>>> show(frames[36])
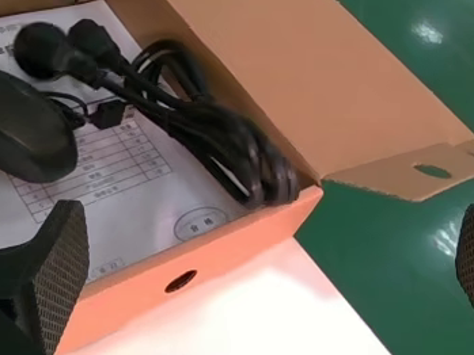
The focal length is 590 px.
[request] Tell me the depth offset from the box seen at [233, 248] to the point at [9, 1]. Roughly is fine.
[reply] approximately 8 centimetres
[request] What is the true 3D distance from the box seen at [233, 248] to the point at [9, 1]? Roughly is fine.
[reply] approximately 23 centimetres
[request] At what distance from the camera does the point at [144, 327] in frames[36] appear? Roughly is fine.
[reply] approximately 30 centimetres
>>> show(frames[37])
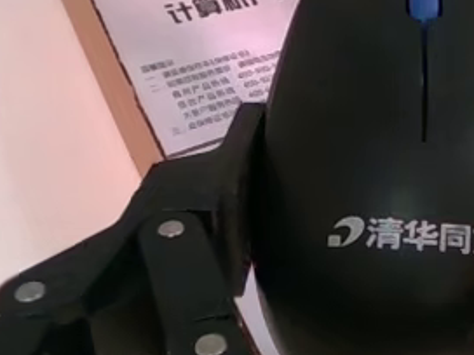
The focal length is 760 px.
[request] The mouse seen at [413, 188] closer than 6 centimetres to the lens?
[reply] nope
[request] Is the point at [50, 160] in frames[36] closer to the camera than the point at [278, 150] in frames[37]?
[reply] nope
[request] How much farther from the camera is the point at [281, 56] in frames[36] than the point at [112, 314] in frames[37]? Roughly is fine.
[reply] 28 centimetres
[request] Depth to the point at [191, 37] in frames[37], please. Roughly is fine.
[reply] approximately 30 centimetres
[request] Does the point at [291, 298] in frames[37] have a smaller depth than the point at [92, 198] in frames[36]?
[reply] yep
